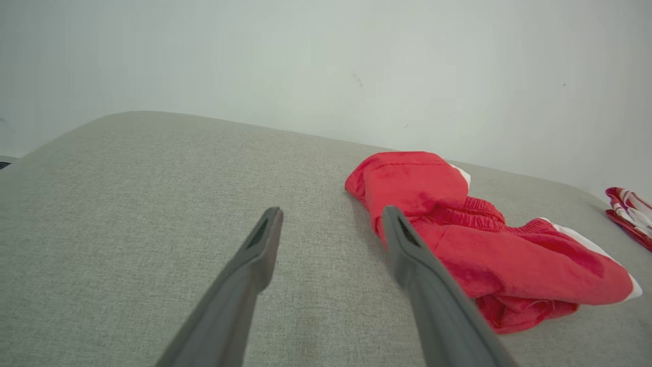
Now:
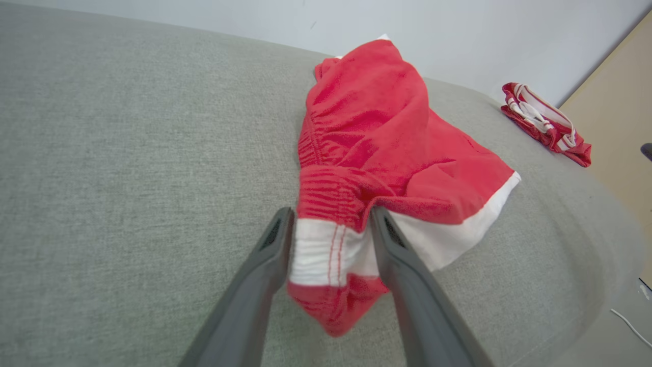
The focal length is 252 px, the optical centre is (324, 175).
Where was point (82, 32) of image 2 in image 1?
[253, 145]
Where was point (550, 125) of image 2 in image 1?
out of view
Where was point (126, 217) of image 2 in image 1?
[297, 296]
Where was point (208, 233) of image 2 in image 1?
[347, 318]
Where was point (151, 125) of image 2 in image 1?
[305, 226]
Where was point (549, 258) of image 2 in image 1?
out of view
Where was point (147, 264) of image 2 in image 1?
[311, 335]
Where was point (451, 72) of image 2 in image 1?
[545, 163]
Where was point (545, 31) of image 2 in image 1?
out of view
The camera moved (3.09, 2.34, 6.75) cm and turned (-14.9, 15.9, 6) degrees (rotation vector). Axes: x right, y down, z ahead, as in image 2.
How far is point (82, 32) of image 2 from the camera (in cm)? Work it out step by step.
Match in image 1: (253, 145)
Lens distortion: too large to triangulate
Estimated depth ~ 22.5 cm
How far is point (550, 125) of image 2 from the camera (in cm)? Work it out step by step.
Match in image 1: out of view, so can't triangulate
Estimated depth ~ 41.6 cm
